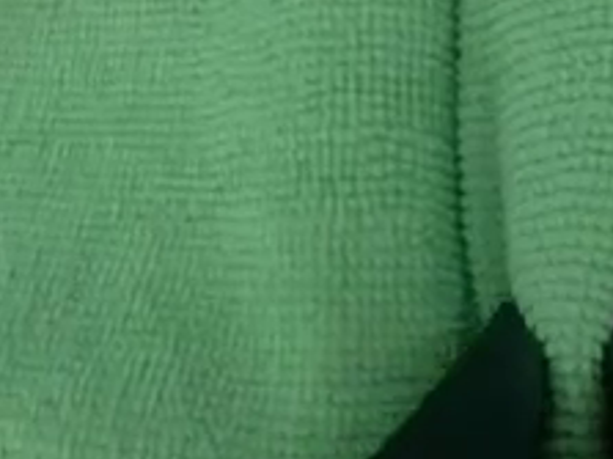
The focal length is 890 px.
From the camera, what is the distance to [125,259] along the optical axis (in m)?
0.123

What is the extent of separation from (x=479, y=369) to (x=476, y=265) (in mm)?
23

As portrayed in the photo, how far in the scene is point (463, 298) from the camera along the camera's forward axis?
0.106 m

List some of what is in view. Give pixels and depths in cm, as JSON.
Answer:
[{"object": "green towel", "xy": [83, 45], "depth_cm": 13.3}]

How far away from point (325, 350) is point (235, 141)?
1.17 inches

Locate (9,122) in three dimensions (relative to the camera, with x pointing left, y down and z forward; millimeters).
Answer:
(41, -15, 135)

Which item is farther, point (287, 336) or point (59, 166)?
point (59, 166)

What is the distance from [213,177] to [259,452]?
0.115 ft

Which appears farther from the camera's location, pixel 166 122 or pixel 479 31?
pixel 166 122

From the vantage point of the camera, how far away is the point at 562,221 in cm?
9.2

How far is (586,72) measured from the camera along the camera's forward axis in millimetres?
94

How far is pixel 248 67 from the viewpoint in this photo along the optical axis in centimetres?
11.7

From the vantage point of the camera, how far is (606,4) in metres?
0.094

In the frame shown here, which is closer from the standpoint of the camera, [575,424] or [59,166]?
[575,424]

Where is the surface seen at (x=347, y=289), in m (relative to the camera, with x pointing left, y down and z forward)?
(-0.005, 0.007, 0.106)

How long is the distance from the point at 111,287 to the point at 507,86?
0.058 meters

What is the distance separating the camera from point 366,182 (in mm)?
106

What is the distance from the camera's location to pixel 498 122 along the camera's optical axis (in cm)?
10.1
